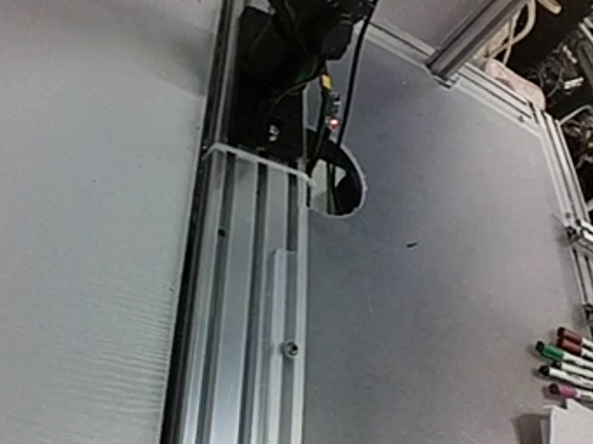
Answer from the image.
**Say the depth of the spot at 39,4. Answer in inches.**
Measured from the camera, the spot at 39,4 is 19.5 in away.

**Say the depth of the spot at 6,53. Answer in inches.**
Measured from the camera, the spot at 6,53 is 17.6 in away.

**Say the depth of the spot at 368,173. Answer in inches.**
Measured from the camera, the spot at 368,173 is 23.3 in away.

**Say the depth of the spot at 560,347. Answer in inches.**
Measured from the camera, the spot at 560,347 is 24.3 in away.

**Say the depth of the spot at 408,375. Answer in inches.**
Measured from the camera, the spot at 408,375 is 19.3 in away.

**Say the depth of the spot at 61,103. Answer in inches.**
Measured from the camera, the spot at 61,103 is 17.8 in away.

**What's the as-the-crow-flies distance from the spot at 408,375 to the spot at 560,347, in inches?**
A straight line from the spot at 408,375 to the spot at 560,347 would be 9.4 in long.

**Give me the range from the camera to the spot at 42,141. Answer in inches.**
Looking through the camera, the spot at 42,141 is about 16.7 in away.

